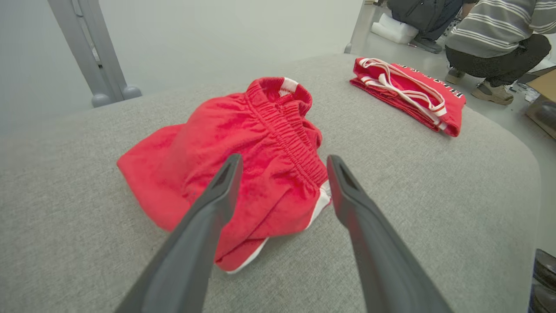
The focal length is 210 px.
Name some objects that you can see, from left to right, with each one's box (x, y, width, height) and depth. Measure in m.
- folded red shorts: [117, 77, 213, 196], 0.129 m
- folded red shorts: [350, 58, 116, 79], 0.329 m
- black shoe: [410, 35, 32, 19], 2.090 m

